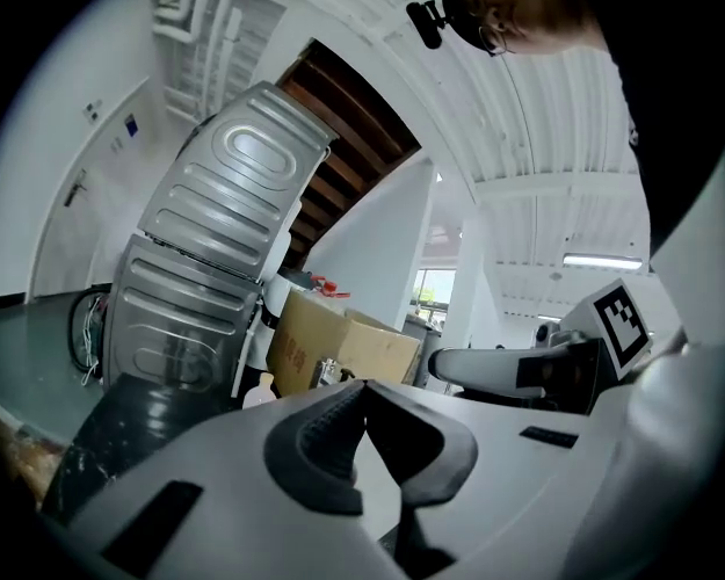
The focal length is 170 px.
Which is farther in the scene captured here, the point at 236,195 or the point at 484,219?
the point at 484,219

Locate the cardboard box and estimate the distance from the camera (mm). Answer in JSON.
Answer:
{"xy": [339, 342], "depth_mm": 538}

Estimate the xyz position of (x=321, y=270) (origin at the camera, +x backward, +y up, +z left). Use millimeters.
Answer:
(-1988, 222, 468)

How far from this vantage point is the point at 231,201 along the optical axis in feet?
1.59

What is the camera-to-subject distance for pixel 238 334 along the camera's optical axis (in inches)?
21.53

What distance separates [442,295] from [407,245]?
11.313 feet

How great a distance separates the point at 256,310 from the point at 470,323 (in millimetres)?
1713

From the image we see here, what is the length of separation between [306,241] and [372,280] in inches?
48.89

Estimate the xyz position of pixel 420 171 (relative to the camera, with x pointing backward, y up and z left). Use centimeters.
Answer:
(-139.8, 109.9, -53.1)

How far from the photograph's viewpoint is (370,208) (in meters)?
1.74

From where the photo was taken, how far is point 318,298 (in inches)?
29.43

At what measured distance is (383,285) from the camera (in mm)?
1245

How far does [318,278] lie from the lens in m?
0.86

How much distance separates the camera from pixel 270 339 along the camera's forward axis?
3.902 feet

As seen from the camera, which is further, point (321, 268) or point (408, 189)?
point (321, 268)

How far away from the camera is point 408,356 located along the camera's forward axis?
0.80m

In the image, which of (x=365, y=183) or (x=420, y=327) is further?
(x=365, y=183)

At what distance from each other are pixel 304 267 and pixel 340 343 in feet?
6.75
